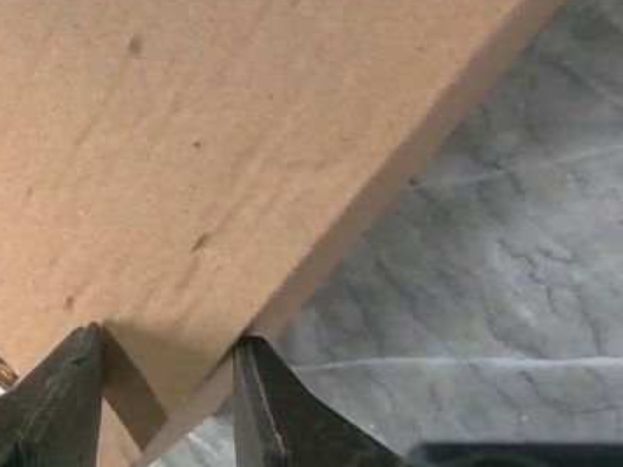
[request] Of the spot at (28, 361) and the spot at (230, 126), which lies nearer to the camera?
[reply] The spot at (230, 126), by the look of it.
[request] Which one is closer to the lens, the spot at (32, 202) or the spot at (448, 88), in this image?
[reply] The nearer one is the spot at (448, 88).
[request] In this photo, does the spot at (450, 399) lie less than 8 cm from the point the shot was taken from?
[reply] no
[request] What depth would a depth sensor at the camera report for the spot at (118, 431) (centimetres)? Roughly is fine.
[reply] The spot at (118, 431) sits about 14 cm away.
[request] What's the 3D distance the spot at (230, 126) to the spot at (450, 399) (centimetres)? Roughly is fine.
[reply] I'd say 9 cm.
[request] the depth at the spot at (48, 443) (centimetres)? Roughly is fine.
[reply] Somewhere near 9 cm.
